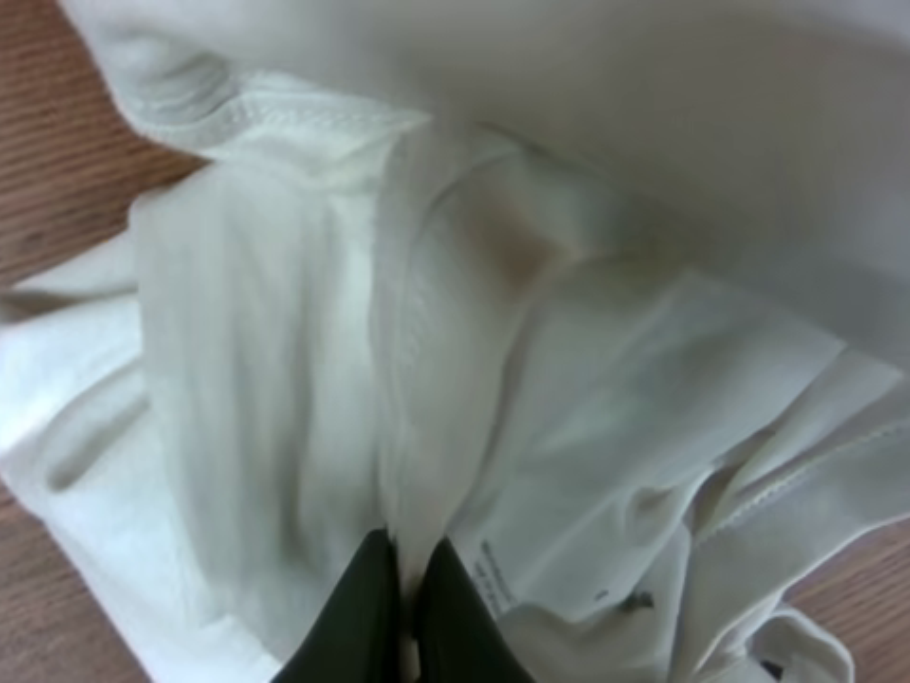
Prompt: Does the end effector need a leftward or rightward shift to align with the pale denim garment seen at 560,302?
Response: Should be right.

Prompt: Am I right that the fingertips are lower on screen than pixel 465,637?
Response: No.

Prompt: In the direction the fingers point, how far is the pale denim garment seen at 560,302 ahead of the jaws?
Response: About 0.056m along the axis.

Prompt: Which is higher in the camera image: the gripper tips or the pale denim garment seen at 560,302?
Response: The pale denim garment seen at 560,302 is higher in the camera image.

